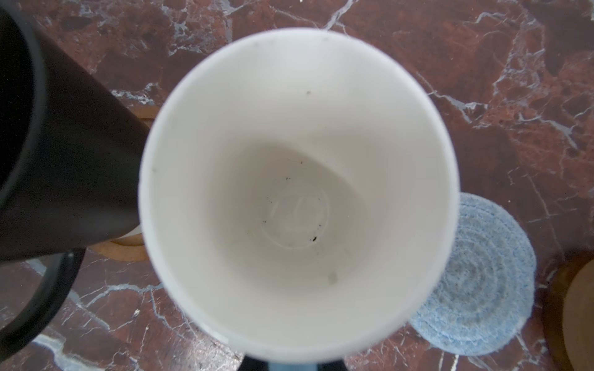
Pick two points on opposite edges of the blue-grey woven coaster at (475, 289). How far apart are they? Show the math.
Physical span ≈ 10.4 cm
Edge pixels: (455, 354), (511, 215)
Apparent span = √((511 − 455)² + (354 − 215)²) = 150 px
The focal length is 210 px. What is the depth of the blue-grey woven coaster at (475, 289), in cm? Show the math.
Depth = focal length × physical span / apparent span = 210 × 10.4 / 150 = 14.6 cm
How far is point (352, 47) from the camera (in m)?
0.06
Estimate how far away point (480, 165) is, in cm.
17.1
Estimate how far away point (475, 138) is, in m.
0.17
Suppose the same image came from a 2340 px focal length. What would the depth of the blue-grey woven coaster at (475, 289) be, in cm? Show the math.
Depth = focal length × physical span / apparent span = 2340 × 10.4 / 150 = 162.2 cm
